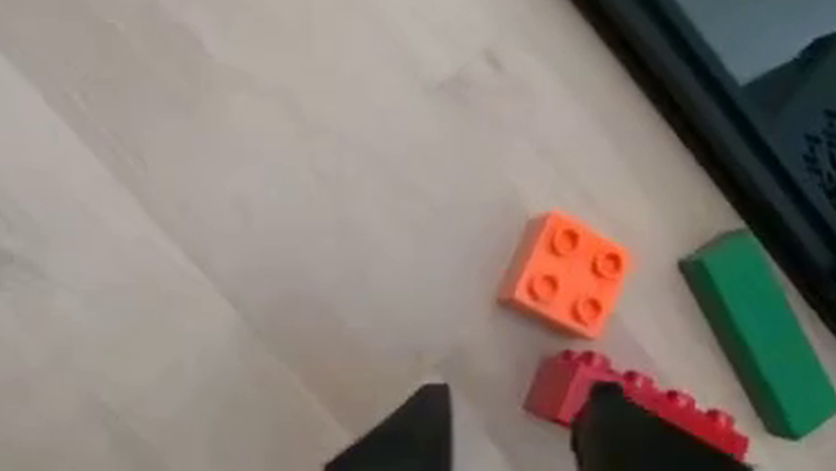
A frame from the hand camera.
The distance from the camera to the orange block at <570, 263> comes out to 0.23 meters.
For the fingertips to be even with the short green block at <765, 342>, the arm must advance 0.13 meters.
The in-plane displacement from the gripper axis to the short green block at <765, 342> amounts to 0.10 meters to the right and 0.05 meters down.
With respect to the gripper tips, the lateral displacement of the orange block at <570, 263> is 0.03 meters to the right.
